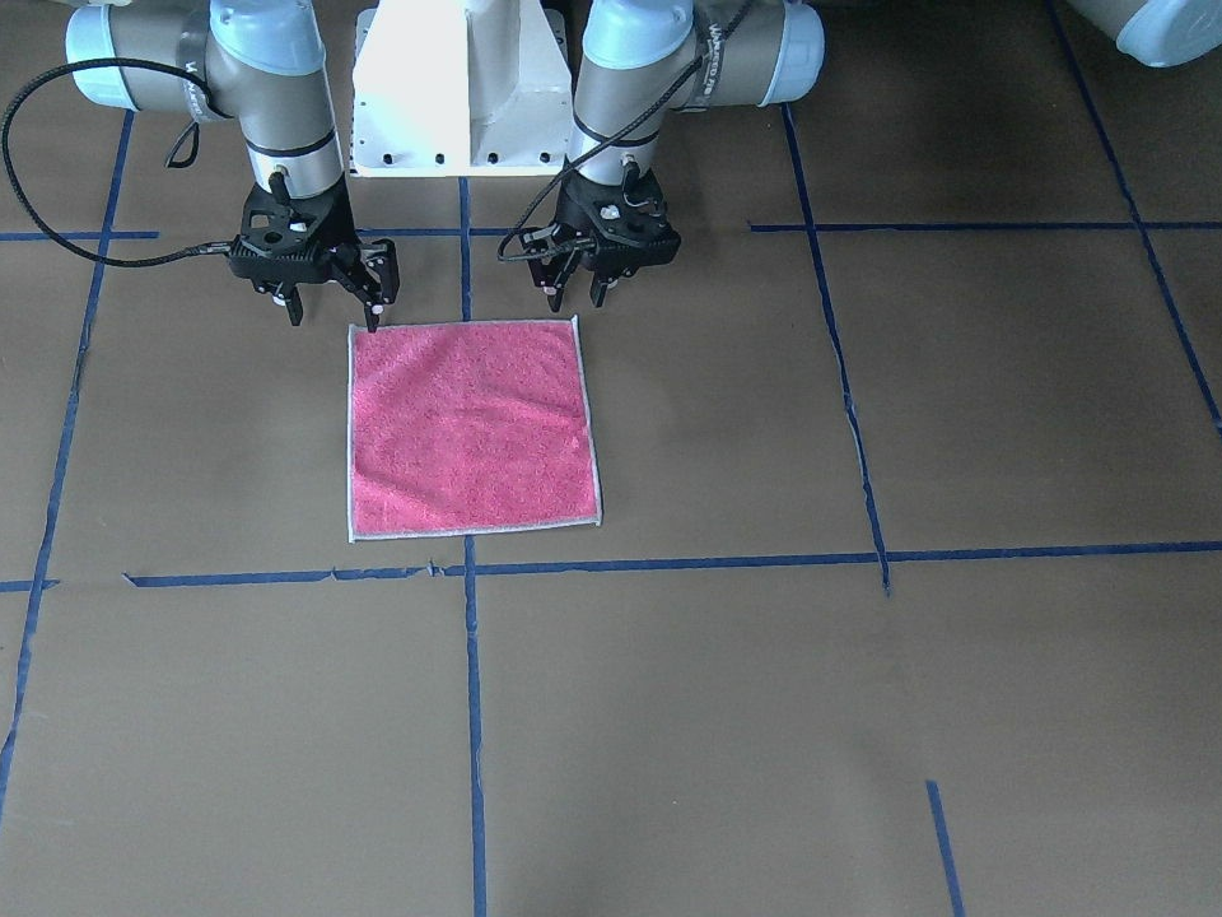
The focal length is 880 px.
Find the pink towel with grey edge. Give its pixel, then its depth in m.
(457, 427), 0.888 m
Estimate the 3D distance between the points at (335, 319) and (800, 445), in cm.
50.6
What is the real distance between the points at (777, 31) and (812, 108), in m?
0.451
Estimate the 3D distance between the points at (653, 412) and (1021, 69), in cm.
72.0
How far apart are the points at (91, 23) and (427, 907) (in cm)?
73.9
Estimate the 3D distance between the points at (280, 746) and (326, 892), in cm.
12.4
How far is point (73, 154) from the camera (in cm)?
101.6
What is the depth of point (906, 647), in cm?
81.7
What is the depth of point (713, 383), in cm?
92.7
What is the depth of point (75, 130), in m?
1.023
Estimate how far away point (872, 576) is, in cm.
85.1
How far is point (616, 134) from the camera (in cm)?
71.0
